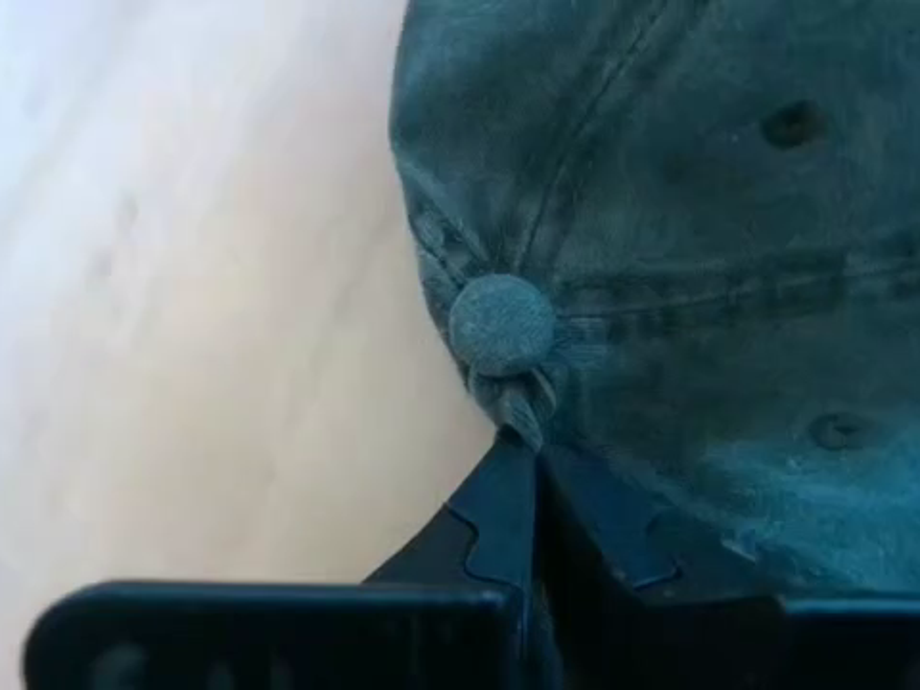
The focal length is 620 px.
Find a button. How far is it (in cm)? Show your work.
Location: (501, 315)
Endpoints: (449, 325), (552, 325)
Size in pixels = 552 - 449 = 103 px
Actual size ≈ 1.9 cm
Distance from the camera = focal length × actual size / size in pixels = 620 × 1.9 / 103 = 11.4 cm
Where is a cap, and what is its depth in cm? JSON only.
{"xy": [731, 184], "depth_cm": 14.1}
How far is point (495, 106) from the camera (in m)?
0.136
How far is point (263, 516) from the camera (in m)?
0.146
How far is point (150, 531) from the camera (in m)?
0.147
